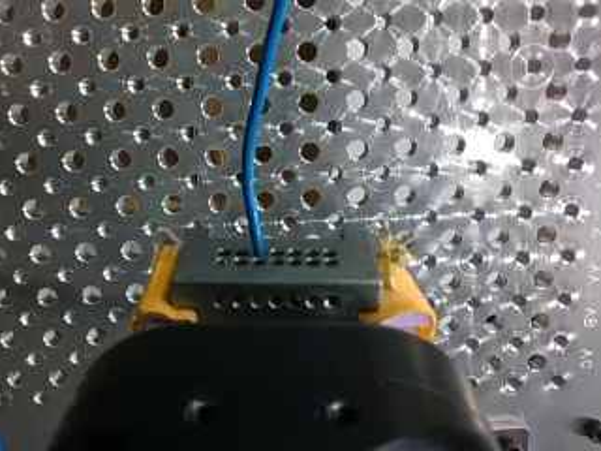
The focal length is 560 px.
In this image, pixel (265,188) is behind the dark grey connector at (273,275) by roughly 5 inches.
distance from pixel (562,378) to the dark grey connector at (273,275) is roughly 8 inches
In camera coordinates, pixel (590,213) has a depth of 10 inches.
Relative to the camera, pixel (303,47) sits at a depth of 9 inches.
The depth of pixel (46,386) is 10 inches.
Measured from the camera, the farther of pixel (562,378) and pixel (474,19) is pixel (562,378).
